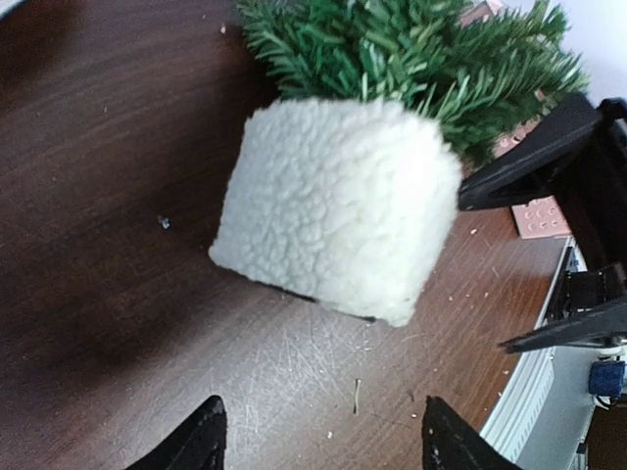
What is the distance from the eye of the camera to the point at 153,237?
14.6 cm

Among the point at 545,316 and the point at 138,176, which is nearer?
the point at 138,176

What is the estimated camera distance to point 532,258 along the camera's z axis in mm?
381

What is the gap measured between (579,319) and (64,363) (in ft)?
0.70

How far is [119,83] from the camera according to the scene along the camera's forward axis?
0.14 m

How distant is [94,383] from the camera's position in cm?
11.9

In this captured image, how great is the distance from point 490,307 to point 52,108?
38.1 cm

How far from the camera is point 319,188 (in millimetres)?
103

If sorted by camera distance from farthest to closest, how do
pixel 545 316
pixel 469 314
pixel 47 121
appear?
pixel 545 316 → pixel 469 314 → pixel 47 121

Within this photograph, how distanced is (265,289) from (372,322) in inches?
3.11

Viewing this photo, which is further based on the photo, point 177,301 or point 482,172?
point 177,301

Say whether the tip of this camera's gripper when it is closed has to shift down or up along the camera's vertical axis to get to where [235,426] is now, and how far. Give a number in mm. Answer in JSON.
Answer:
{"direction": "down", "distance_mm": 44}

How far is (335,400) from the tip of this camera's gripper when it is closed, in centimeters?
10.7

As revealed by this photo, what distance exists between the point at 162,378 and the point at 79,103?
5.75 inches

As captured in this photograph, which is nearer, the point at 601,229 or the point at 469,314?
the point at 601,229

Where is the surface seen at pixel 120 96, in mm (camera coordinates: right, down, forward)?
(-107, -79, 140)

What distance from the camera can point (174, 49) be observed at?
0.16 m

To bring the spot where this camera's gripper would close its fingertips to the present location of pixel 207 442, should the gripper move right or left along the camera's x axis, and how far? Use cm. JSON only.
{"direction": "left", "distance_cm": 3.3}

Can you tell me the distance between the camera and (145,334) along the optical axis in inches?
5.41

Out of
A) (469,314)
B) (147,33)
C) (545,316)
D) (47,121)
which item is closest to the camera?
(47,121)

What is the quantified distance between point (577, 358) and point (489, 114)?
0.62m

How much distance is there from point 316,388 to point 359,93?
16.0cm

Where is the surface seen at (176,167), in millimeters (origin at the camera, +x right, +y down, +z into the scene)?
(-75, -40, 156)

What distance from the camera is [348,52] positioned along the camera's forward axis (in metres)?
0.13

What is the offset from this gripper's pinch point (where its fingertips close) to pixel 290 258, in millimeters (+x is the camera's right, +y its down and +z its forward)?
(-11, -48, 13)

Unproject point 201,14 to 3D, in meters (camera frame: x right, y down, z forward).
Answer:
(-0.079, -0.151, 0.169)

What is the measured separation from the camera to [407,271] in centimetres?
10.5
